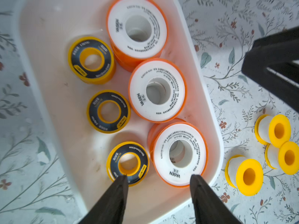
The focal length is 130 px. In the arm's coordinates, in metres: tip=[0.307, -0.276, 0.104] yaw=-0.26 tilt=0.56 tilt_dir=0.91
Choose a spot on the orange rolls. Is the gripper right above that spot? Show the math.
Orange rolls: pixel (142, 100)
Where the gripper would land: (152, 160)
Error right in the image ≈ -0.012 m
Error up in the image ≈ 0.063 m
Image right, in the arm's axes = (cos(yaw), sin(yaw)) = (cos(-0.26), sin(-0.26)) = (0.966, -0.257)
Image up, in the arm's axes = (-sin(yaw), cos(yaw)) = (0.257, 0.966)
Move = error right · image right + error up · image up = -0.012 · (0.966, -0.257) + 0.063 · (0.257, 0.966) = (0.005, 0.064) m
Goal = tip + move = (0.307, -0.276) + (0.005, 0.064) = (0.312, -0.212) m
Distance to move = √(0.005² + 0.064²) = 0.064 m
Lined up (within 0.02 m)? 0.064 ≥ 0.02, so no
